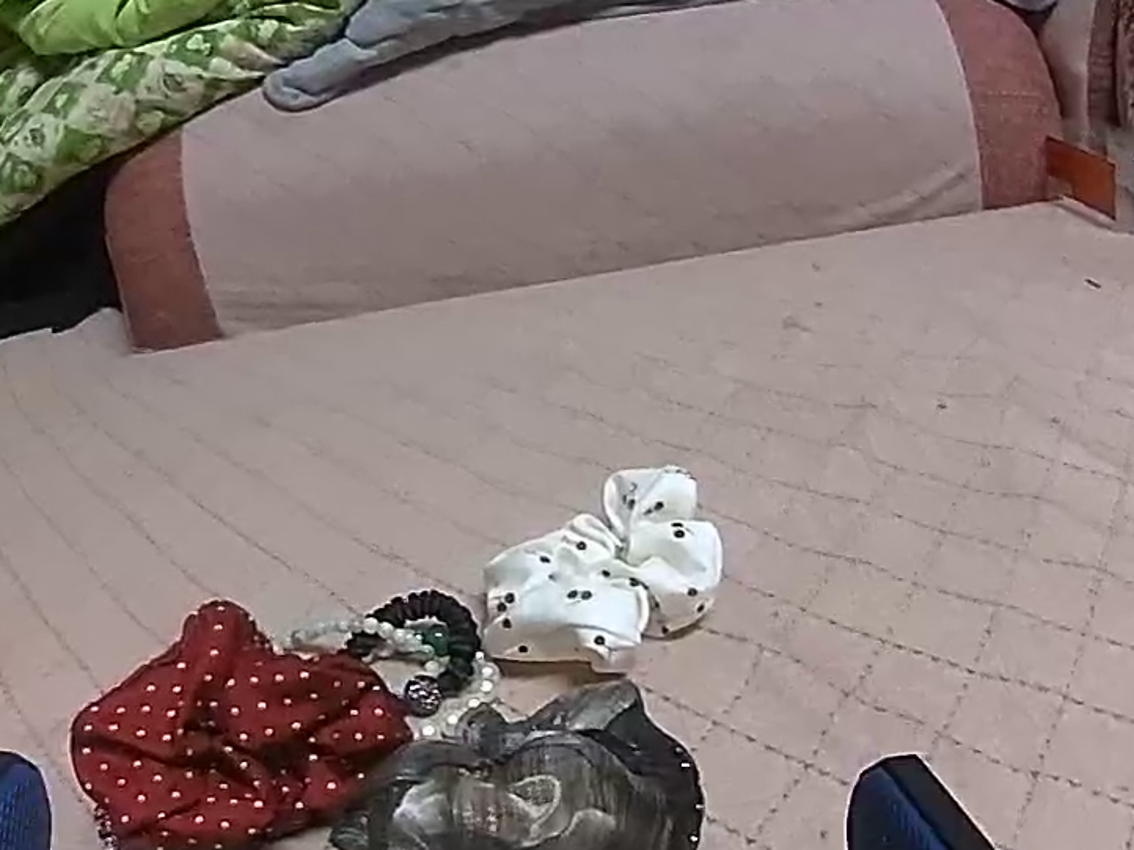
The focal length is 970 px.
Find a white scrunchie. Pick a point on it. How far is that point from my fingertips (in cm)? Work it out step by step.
Where the fingertips would meet: pixel (458, 749), depth ≈ 12.9 cm
White scrunchie: pixel (602, 585), depth ≈ 30.8 cm
Ahead = object depth - fingertip depth = 30.8 - 12.9 = 17.9 cm
Right of the fingertips ≈ 4.8 cm
Down from the fingertips ≈ -0.4 cm
Distance = sqrt(ahead^2 + right^2 + down^2) = sqrt(17.9^2 + 4.8^2 + (-0.4)^2) = 18.5 cm
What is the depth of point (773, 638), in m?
0.319
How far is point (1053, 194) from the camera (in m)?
0.631
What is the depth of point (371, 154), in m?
0.696
